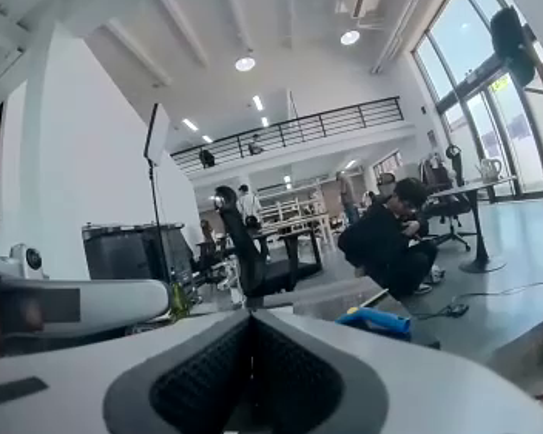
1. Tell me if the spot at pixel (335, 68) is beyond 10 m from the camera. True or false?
False.
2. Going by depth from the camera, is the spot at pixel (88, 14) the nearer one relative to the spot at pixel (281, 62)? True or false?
True.
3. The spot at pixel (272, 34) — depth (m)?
5.5
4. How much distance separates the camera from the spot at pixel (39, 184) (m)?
0.8
